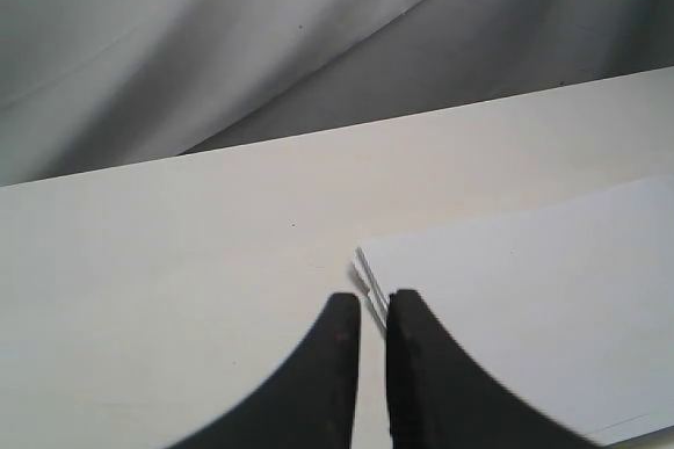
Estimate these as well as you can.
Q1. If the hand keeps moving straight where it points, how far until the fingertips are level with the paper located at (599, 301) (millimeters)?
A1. 256 mm

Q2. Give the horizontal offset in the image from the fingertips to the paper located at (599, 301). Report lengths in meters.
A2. Right: 0.161 m

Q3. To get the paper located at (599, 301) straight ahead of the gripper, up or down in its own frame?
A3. Down

